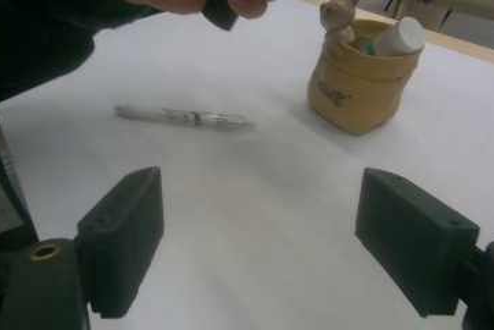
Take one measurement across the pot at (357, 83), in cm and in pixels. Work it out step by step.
Actual span ≈ 7.6 cm
Edge pixels: (320, 56), (401, 93)
Span in pixels = √((401 − 320)² + (93 − 56)²) = 89 px
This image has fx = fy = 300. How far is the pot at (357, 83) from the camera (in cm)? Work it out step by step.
Distance from the camera = focal length × actual span ÷ span in pixels = 300 × 7.6 ÷ 89 = 25.6 cm
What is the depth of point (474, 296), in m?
0.065
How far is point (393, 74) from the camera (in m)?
0.232
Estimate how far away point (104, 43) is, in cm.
43.1
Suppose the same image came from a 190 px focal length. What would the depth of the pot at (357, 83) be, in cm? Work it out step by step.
Distance from the camera = focal length × actual span ÷ span in pixels = 190 × 7.6 ÷ 89 = 16.2 cm
